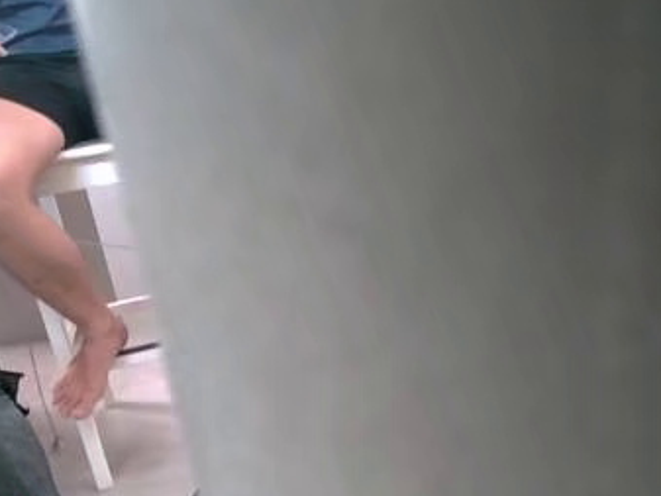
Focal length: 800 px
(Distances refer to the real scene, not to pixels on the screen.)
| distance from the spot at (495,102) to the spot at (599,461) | 2.2 cm |
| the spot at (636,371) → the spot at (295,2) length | 2.8 cm |
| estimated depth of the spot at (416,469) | 4.9 cm |
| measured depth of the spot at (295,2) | 4.4 cm |
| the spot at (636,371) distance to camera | 4.3 cm |
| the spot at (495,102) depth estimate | 4.2 cm |
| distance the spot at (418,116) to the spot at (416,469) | 2.2 cm |
